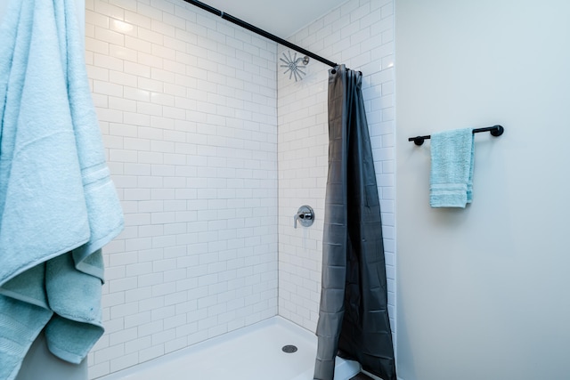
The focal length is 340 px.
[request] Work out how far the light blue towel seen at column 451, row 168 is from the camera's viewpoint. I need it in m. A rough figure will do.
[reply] around 1.52 m
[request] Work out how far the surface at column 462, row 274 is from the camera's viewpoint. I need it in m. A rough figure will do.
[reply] around 1.58 m
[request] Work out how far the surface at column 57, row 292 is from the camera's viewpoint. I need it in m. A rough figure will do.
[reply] around 0.87 m
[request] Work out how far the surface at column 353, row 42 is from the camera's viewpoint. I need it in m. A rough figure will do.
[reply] around 2.02 m
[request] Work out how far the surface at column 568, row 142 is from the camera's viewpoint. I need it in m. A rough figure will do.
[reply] around 1.30 m
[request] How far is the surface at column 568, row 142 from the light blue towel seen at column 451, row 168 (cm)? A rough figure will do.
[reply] around 42 cm
